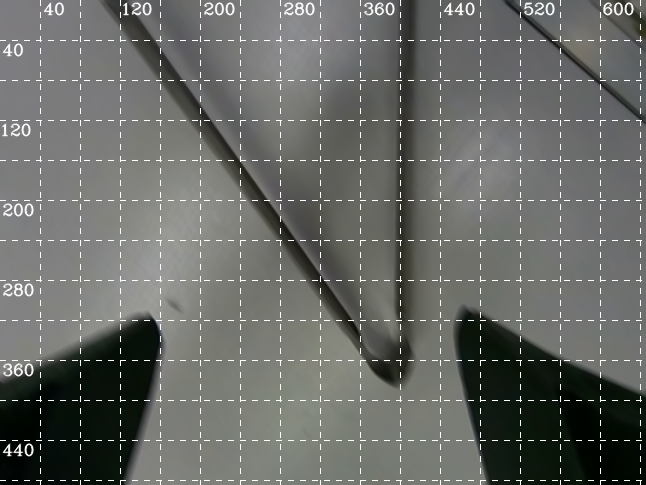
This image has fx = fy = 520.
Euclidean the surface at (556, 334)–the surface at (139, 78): 226 mm.
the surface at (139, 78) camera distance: 224 mm.
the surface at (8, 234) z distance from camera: 244 mm.
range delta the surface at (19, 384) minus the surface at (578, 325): -155 mm.
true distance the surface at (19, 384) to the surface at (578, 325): 238 mm.
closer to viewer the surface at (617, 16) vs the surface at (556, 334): The surface at (617, 16).
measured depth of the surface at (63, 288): 251 mm.
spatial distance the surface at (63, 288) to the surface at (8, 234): 35 mm.
